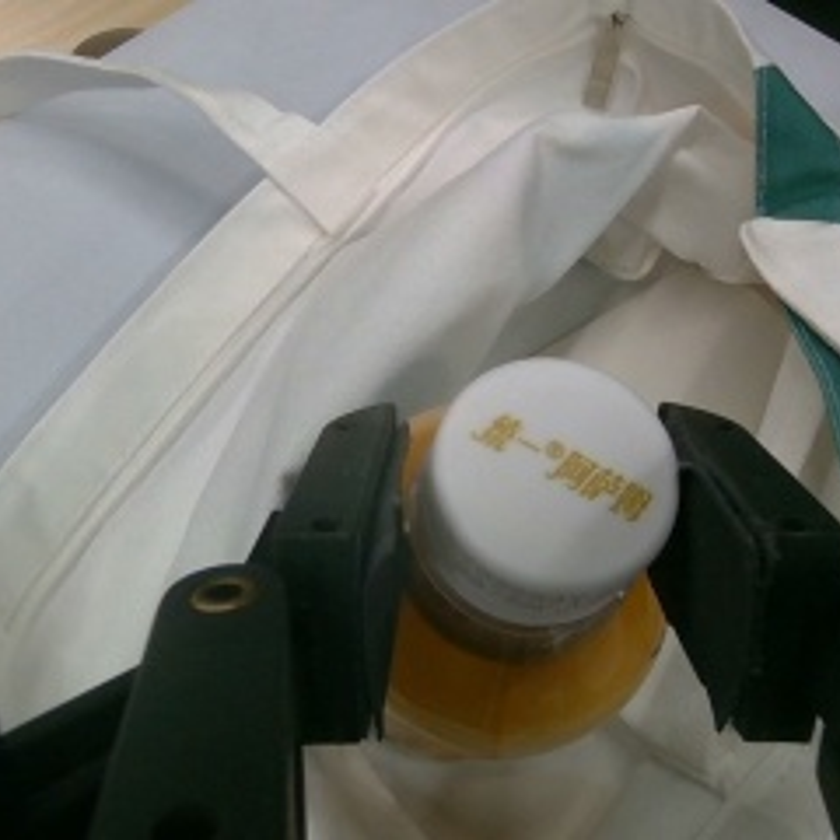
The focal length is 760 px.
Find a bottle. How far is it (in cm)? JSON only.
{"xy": [523, 649], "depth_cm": 9.0}
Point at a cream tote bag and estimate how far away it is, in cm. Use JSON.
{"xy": [582, 194], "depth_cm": 22.2}
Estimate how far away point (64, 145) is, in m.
0.304
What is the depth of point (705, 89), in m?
0.253
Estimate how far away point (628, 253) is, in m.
0.274
